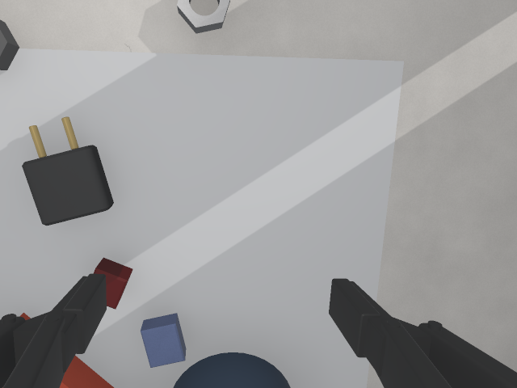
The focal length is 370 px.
Prompt: Right or left: which way to slide the gripper toward the spot at pixel (275, 74)?
Response: The answer is right.

Prompt: Right or left: which way to slide the gripper toward the block @ (114, 280)?
Response: The answer is left.

Prompt: Right or left: which way to slide the gripper toward the block @ (163, 340)?
Response: The answer is left.

Prompt: Right or left: which way to slide the gripper toward the plug @ (67, 180)?
Response: The answer is left.

Prompt: Right or left: which way to slide the gripper toward the spot at pixel (465, 25)?
Response: The answer is right.

Prompt: Give the straight-line distance between the nut @ (202, 21) and the tool tip.
Response: 141mm away.

Prompt: How far does the TCP still need to travel forward to reach the level of the block @ (114, 280)?
Response: The block @ (114, 280): 39mm.

Prompt: Going 20mm along the direction the fingers point: short of the block @ (163, 340) still?
Response: yes

